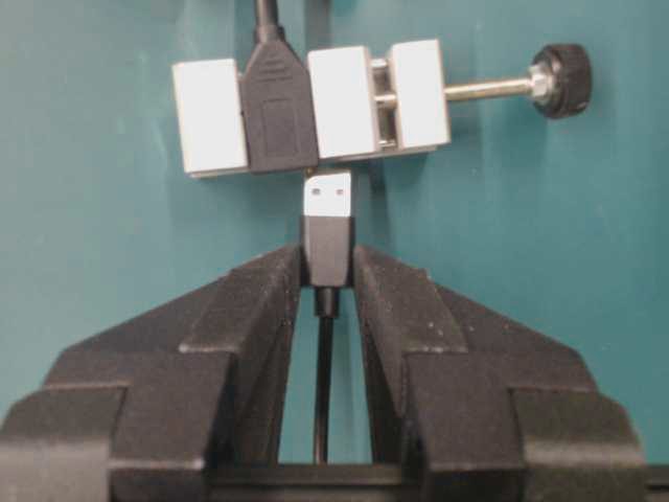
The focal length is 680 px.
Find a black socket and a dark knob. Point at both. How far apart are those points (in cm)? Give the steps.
Black socket: at (278, 113), depth ≈ 16.4 cm
Dark knob: at (560, 81), depth ≈ 17.3 cm
Difference in the image plane ≈ 7.2 cm
Depth difference = 17.3 − 16.4 = 0.9 cm
Straight-line distance = √(difference in the image plane² + depth difference²) = √(7.2² + 0.9²) = 7.3 cm
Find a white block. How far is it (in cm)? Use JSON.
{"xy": [345, 99], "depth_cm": 16.5}
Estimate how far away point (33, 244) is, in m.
0.177
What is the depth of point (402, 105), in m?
0.171
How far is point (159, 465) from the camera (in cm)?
6.7
